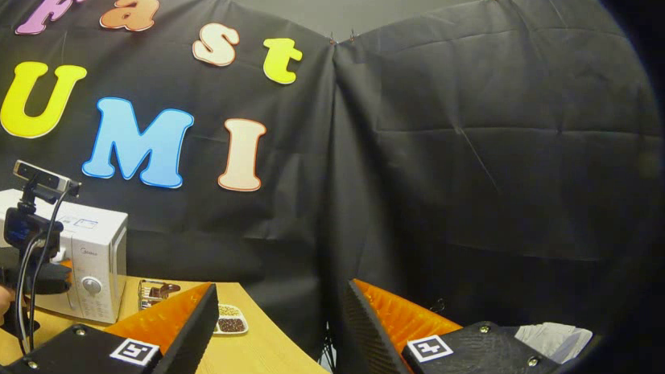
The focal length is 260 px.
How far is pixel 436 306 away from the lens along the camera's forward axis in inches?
28.14

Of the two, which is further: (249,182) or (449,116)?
(249,182)

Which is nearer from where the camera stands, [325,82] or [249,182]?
[249,182]

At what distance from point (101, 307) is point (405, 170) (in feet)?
3.118

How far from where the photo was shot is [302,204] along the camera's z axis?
3.394ft

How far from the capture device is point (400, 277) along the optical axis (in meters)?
0.843

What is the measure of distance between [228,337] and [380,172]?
2.520 feet

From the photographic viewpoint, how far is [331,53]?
118.2cm

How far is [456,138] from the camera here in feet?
2.392

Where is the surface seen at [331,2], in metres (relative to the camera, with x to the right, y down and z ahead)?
(0.069, -1.335, 1.256)

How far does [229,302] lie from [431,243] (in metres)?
0.651

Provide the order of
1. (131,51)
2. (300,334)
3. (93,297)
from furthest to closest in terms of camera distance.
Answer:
(300,334) → (131,51) → (93,297)

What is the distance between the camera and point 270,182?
982 millimetres

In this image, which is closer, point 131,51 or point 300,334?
point 131,51

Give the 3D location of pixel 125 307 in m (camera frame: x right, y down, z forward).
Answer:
(-0.483, 0.353, 0.411)

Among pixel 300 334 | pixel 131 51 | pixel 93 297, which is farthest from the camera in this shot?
pixel 300 334

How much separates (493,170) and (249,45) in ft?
3.510

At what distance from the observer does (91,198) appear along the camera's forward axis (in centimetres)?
53.9

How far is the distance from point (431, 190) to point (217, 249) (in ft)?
2.507

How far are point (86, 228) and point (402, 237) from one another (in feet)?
2.995

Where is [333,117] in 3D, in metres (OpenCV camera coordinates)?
(0.013, -0.348, 1.096)

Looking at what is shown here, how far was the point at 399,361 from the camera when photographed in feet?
0.234

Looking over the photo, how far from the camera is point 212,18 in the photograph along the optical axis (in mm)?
793
